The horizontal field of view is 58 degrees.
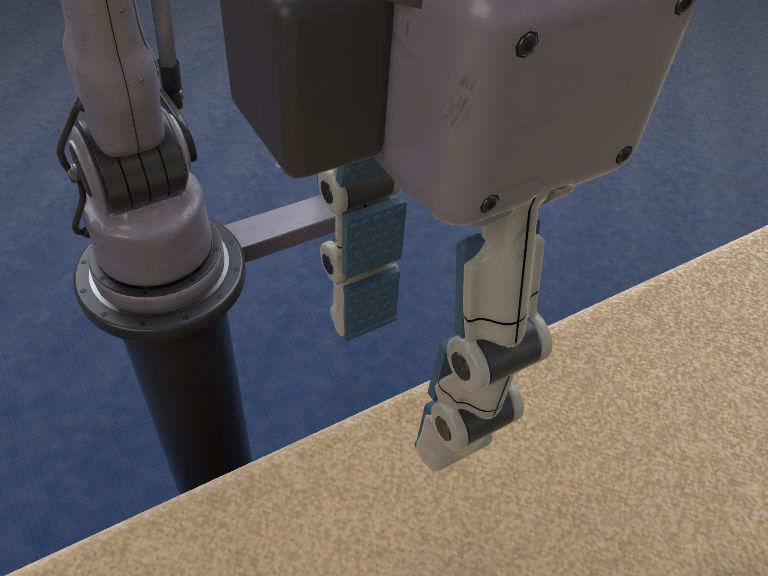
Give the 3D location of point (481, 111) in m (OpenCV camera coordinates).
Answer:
(0.016, -0.029, 0.112)

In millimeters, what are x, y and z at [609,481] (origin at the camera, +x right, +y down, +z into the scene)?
(182, 156, 556)

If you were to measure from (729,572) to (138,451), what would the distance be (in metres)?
1.316

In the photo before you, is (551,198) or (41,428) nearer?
(551,198)

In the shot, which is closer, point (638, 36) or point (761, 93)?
point (638, 36)

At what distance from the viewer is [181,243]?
63.0cm

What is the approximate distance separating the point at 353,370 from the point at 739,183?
151.4 centimetres

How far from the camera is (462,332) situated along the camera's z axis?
0.170 meters

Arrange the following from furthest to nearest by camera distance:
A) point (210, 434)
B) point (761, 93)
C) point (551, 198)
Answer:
1. point (761, 93)
2. point (210, 434)
3. point (551, 198)

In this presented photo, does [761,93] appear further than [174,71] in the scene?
Yes

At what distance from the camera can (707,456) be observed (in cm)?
57.7

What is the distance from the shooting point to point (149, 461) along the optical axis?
5.014 feet

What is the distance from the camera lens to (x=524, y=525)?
527 millimetres

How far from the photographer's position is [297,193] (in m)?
2.151

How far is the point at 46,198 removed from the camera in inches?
81.36

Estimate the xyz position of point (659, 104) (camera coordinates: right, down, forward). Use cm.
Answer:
(104.4, -69.6, 261.6)

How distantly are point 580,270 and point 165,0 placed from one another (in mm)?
1641

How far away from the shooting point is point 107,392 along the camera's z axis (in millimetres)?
1638

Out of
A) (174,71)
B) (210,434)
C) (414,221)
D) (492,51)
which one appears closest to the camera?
(492,51)

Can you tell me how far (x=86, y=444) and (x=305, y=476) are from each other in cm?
118.9

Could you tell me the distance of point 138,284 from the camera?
0.646 metres

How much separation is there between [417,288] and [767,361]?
4.265 ft

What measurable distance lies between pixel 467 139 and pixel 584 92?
2.3 centimetres
